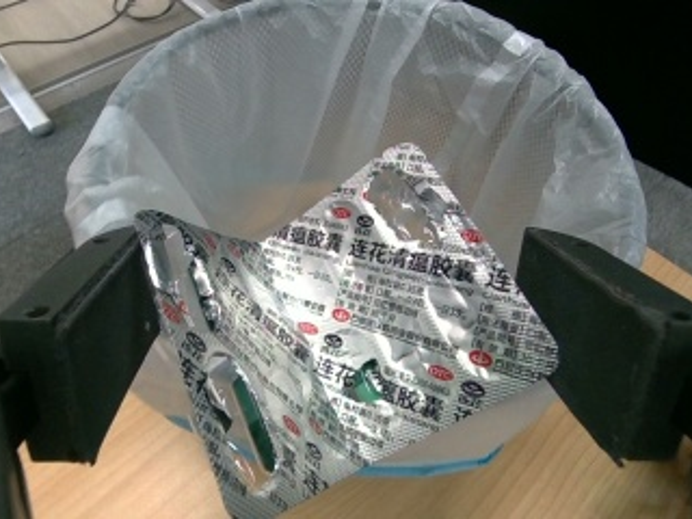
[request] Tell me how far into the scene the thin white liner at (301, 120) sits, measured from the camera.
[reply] 30.9 cm
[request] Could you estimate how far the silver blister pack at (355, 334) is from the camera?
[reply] 8.9 cm
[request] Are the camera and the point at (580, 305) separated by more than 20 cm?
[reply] No
